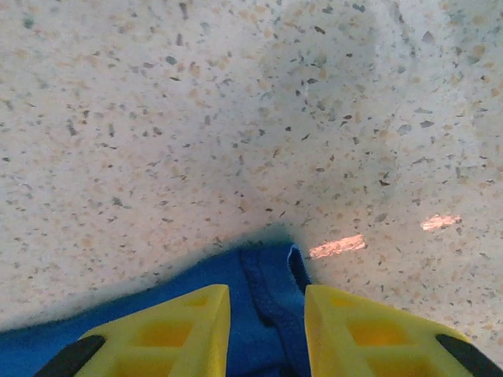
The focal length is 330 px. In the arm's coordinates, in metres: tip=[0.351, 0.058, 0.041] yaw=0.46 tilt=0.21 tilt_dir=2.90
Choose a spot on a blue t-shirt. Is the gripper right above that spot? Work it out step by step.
Blue t-shirt: at (261, 310)
Going straight down, the gripper lands at: (277, 254)
Gap right in the image: about -0.005 m
Gap up in the image: about -0.023 m
Image right, in the arm's axes = (cos(yaw), sin(yaw)) = (cos(0.46), sin(0.46)) = (0.896, 0.444)
Image up, in the arm's axes = (-sin(yaw), cos(yaw)) = (-0.444, 0.896)
Move = gap right * image right + gap up * image up = -0.005 * (0.896, 0.444) + (-0.023) * (-0.444, 0.896) = (0.006, -0.023) m
Target = tip + move = (0.351, 0.058) + (0.006, -0.023) = (0.357, 0.035) m
Distance to move = sqrt(0.006^2 + (-0.023)^2) = 0.024 m
Lined up (within 0.02 m)? 0.024 >= 0.02, so no
